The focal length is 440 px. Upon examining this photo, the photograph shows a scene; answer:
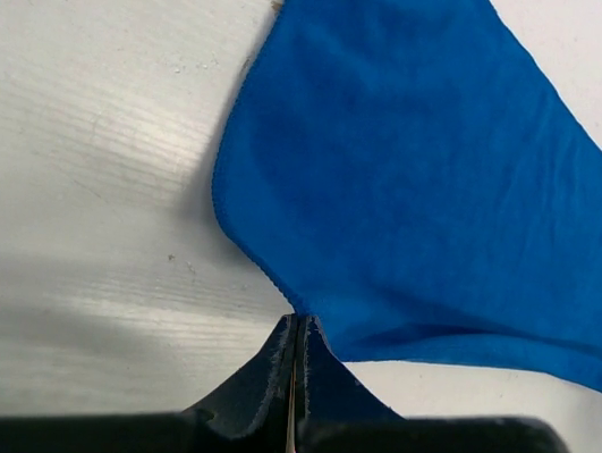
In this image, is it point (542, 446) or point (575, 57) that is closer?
point (542, 446)

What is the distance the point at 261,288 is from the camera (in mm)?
243

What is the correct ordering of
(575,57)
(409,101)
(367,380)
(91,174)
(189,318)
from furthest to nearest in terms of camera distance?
(575,57)
(367,380)
(409,101)
(189,318)
(91,174)

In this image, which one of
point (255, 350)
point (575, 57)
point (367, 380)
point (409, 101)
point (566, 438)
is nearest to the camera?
point (255, 350)

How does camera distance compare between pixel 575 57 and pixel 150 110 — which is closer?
pixel 150 110

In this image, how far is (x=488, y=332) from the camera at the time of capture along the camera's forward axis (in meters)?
0.367

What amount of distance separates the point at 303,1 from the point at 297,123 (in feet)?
0.197

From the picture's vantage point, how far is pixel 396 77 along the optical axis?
0.880 feet

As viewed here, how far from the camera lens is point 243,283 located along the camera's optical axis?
236mm

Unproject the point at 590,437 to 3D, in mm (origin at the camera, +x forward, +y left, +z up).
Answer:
(564, -395, -288)

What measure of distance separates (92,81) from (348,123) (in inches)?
5.17

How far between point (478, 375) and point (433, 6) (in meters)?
0.300

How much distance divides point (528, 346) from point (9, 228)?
419 mm

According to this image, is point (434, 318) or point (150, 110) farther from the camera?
point (434, 318)

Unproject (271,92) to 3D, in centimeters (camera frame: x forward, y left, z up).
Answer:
(22.6, 1.5, 6.7)

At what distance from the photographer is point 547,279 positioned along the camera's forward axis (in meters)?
0.414

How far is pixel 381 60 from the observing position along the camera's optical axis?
26.0 cm

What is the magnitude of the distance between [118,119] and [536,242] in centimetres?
36.1

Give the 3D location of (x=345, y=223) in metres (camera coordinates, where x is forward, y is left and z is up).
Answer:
(0.264, -0.027, 0.002)

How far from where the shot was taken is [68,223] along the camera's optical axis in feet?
0.614

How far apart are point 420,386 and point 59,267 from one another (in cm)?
26.6

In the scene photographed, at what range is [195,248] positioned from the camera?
219 mm

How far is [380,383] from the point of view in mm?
309
